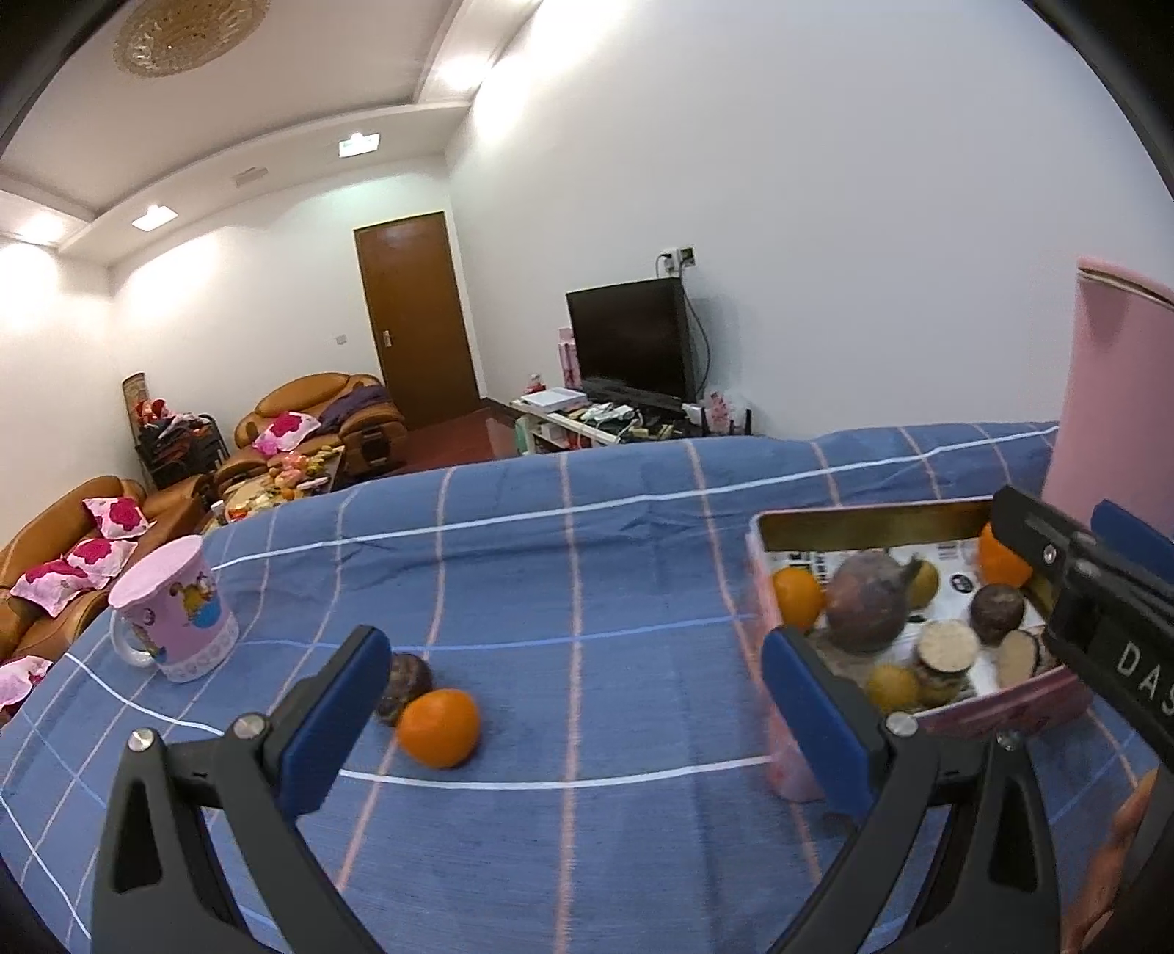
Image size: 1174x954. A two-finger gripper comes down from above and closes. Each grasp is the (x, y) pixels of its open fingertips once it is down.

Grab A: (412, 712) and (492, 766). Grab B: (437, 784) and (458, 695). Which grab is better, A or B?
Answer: B

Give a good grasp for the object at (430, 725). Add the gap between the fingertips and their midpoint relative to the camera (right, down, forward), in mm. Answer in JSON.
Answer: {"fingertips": [[390, 777], [500, 696]], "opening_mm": 68, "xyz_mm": [-58, 109, 182]}

